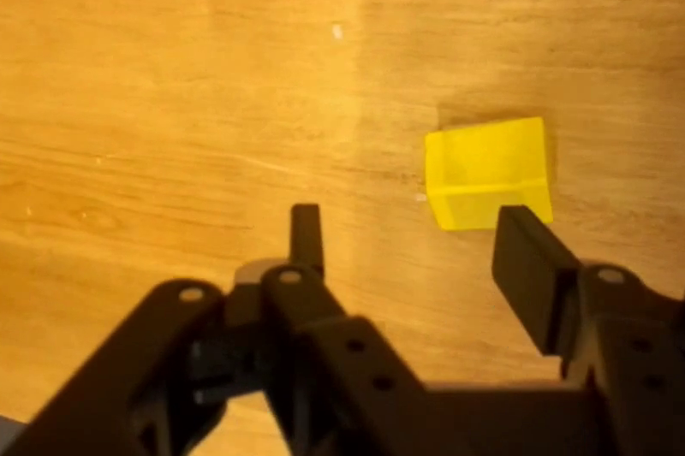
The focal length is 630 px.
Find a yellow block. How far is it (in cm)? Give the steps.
Pixel: (488, 159)
Edges: (424, 183), (550, 168)
Size in pixels = √((550 − 424)² + (183 − 168)²) = 127 px
Actual size ≈ 4.5 cm
Distance = focal length × actual size / size in pixels = 630 × 4.5 / 127 = 22.3 cm
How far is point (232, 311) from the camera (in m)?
0.12
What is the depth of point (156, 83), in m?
0.29
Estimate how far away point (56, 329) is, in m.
0.38
